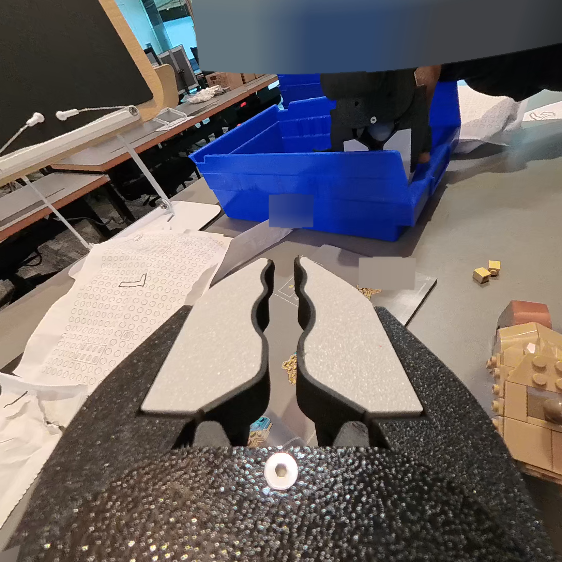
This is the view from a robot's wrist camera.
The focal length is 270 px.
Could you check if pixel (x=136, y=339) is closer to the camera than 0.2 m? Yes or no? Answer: No
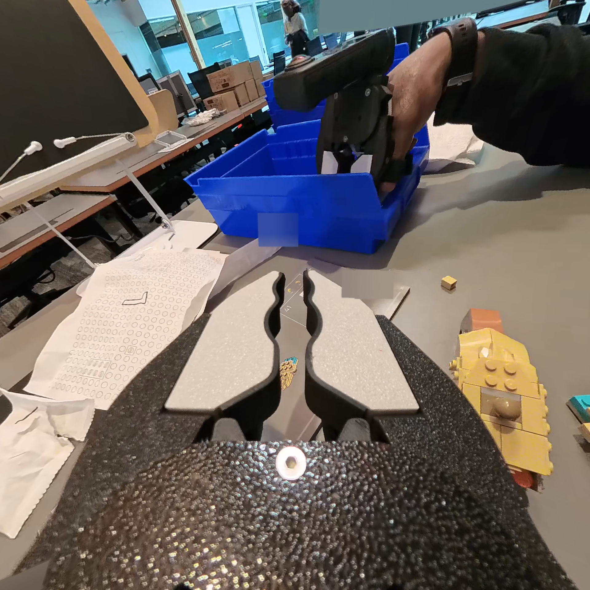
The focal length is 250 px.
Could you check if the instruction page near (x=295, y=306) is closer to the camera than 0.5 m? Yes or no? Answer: Yes
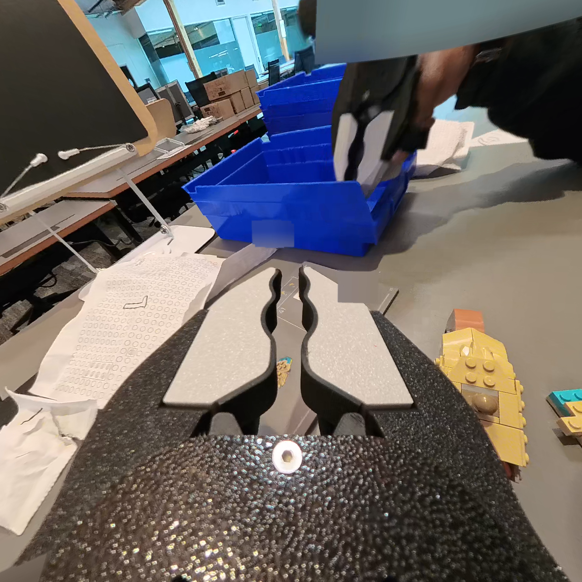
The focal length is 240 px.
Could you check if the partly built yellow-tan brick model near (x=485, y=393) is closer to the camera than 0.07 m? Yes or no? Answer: No
